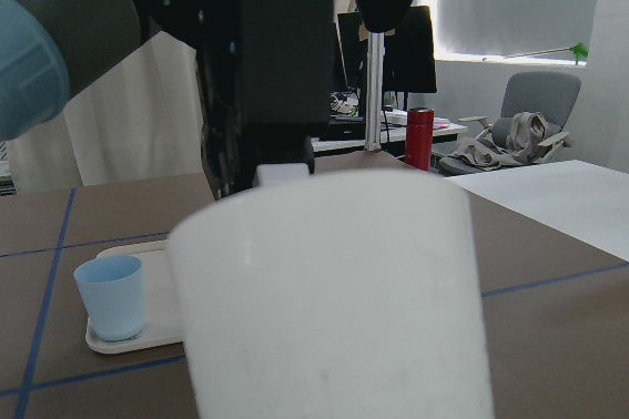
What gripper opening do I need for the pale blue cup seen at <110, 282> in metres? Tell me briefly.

Roughly 0.066 m.

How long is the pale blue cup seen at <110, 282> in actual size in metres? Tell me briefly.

Roughly 0.100 m.

